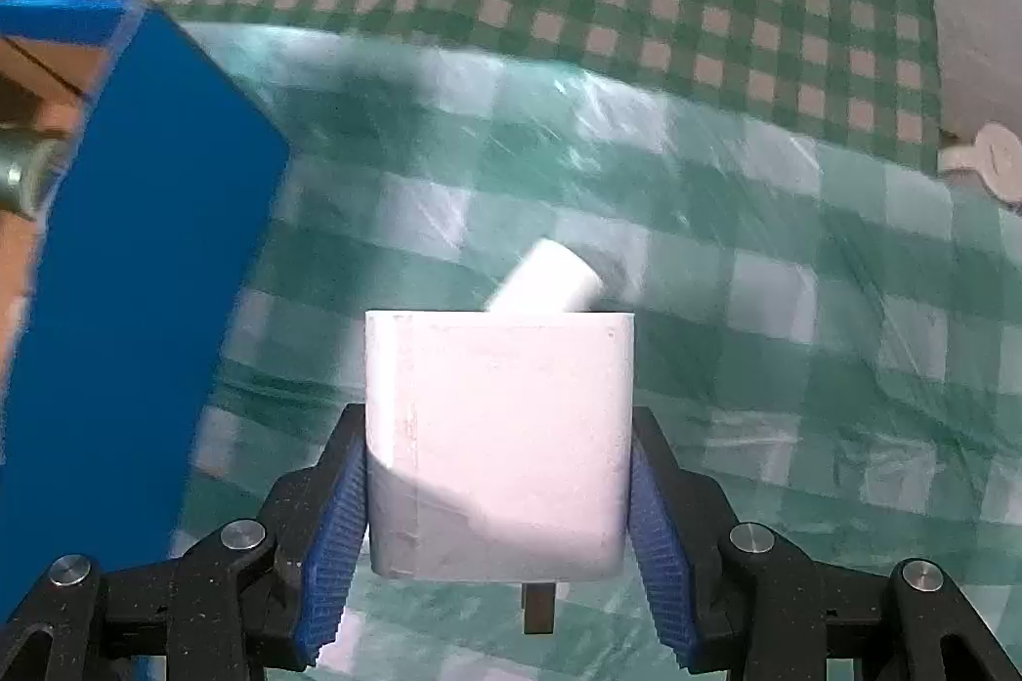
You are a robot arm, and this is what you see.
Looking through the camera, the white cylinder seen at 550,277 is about 197 millimetres away.
